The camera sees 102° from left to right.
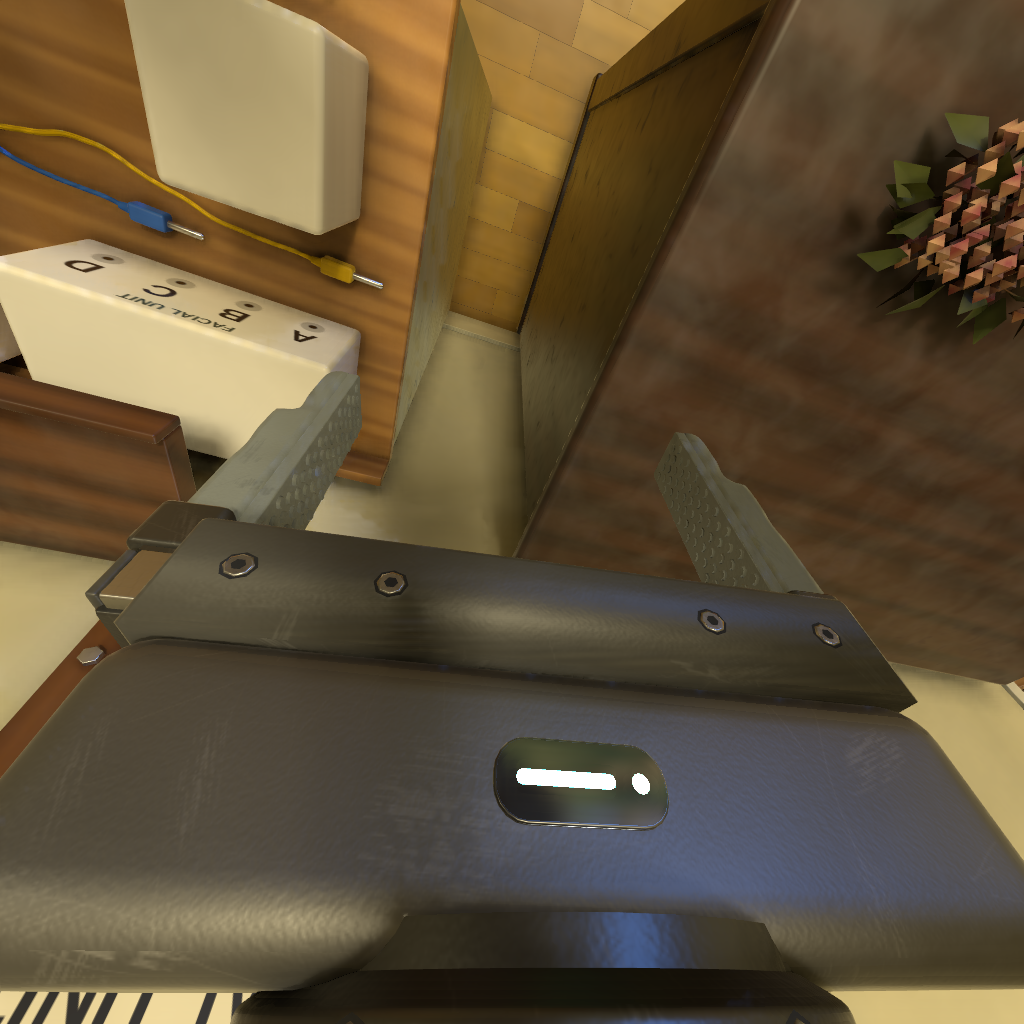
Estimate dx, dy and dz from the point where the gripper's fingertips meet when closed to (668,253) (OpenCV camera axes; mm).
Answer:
(97, -135, 114)

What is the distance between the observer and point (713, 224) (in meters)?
0.25

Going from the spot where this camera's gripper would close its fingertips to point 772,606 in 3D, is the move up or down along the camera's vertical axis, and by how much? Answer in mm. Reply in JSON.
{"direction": "down", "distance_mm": 46}

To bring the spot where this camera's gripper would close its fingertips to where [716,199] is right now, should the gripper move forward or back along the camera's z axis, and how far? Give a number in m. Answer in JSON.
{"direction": "forward", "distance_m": 0.095}

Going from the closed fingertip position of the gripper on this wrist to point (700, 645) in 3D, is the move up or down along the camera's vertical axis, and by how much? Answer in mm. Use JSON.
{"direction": "down", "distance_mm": 50}

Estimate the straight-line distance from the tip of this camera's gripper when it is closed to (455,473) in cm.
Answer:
49.8

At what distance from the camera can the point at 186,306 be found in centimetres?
36.7

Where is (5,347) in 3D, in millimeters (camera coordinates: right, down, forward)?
(-548, -178, 447)

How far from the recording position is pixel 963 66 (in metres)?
0.21

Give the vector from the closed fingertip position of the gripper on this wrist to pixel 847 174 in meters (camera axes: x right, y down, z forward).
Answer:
(0.190, -0.164, 0.088)

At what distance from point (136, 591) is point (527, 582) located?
0.06 metres

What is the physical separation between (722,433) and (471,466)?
15.74 inches

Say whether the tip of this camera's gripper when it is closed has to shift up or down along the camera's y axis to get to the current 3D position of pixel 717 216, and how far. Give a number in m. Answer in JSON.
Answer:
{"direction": "up", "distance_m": 0.149}

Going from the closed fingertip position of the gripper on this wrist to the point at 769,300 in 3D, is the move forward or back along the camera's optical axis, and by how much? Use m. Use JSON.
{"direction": "forward", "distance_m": 0.131}

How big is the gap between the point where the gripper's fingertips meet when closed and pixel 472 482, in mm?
490

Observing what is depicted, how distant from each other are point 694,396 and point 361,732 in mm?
344

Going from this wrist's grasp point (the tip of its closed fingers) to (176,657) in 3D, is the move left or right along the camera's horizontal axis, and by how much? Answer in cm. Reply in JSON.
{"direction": "left", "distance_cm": 4.0}

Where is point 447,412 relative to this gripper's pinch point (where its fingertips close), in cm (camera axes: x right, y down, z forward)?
(-12.3, -15.5, 61.9)

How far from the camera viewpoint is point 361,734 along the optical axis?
0.04m

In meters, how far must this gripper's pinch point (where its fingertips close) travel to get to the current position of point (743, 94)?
0.23
